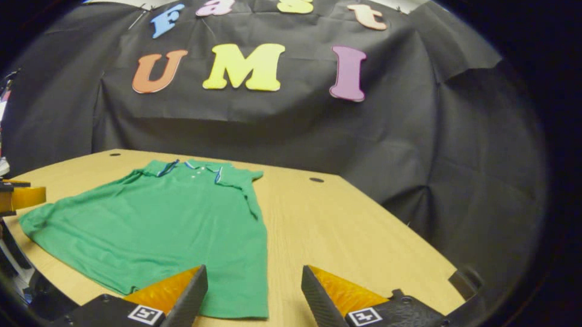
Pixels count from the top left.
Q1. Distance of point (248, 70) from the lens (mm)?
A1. around 777 millimetres

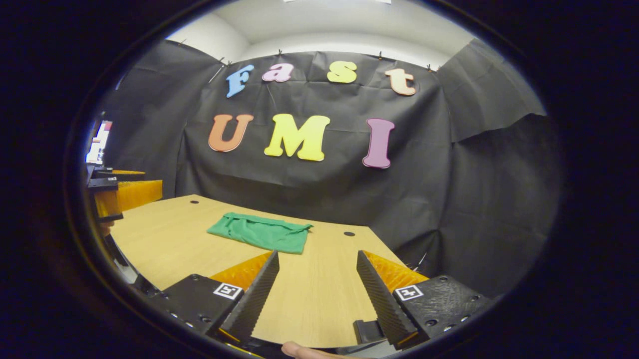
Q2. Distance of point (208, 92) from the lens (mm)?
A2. around 848 millimetres

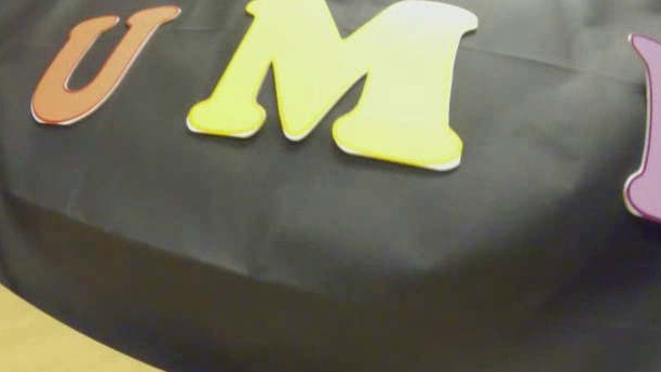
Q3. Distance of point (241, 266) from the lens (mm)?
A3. around 374 millimetres

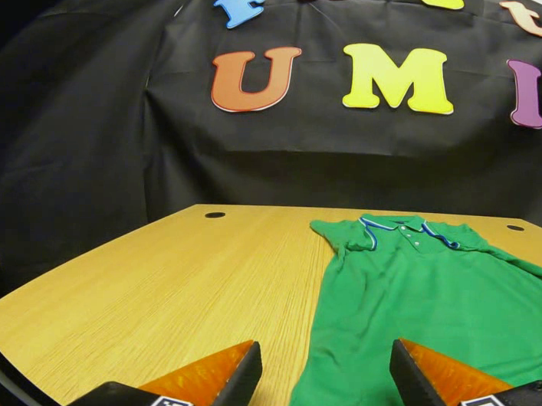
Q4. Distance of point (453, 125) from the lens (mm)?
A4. around 535 millimetres

